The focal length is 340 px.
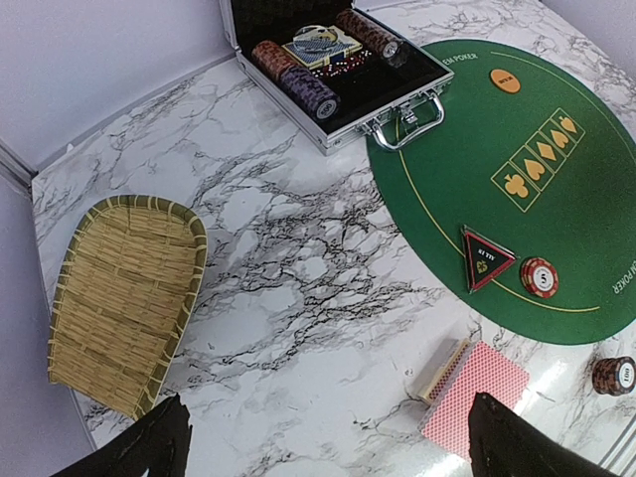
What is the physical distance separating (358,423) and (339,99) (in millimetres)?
329

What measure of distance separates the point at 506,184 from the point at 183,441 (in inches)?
15.16

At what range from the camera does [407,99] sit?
35.1 centimetres

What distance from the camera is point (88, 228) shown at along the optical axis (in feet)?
0.975

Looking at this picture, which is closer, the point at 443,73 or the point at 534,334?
the point at 534,334

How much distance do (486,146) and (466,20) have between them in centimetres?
32.2

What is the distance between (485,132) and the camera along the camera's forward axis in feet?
1.223

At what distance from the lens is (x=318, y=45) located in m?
0.395

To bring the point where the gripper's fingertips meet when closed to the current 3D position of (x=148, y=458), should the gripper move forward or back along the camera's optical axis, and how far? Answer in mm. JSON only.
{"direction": "back", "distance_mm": 25}

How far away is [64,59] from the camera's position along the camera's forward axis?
0.959 feet

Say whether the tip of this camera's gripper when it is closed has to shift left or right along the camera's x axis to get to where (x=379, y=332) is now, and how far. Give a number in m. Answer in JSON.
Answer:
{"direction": "right", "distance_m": 0.048}

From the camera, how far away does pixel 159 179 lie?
353mm

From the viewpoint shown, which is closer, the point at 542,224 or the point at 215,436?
the point at 215,436

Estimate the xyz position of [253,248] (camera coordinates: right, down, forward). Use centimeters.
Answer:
(-6.8, 0.4, 32.1)

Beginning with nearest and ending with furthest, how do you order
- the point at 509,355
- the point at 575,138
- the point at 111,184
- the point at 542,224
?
the point at 509,355 → the point at 542,224 → the point at 111,184 → the point at 575,138

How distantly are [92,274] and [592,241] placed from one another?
22.48 inches

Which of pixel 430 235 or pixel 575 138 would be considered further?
pixel 575 138

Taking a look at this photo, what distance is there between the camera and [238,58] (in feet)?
1.308

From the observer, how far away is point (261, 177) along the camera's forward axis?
0.351 m

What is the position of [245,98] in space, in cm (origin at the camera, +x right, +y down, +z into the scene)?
(-10.0, -18.8, 39.6)

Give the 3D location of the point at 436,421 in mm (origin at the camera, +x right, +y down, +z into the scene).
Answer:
(89, 139, 229)

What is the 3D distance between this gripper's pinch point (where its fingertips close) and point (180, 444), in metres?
0.047

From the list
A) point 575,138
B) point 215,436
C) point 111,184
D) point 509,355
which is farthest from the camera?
point 575,138

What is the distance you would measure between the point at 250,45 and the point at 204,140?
0.490 feet

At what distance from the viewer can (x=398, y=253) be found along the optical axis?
317 millimetres

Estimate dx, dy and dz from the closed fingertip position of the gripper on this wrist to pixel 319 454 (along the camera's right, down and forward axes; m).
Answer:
(-0.005, 0.128, 0.158)

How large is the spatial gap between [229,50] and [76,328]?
42.7 centimetres
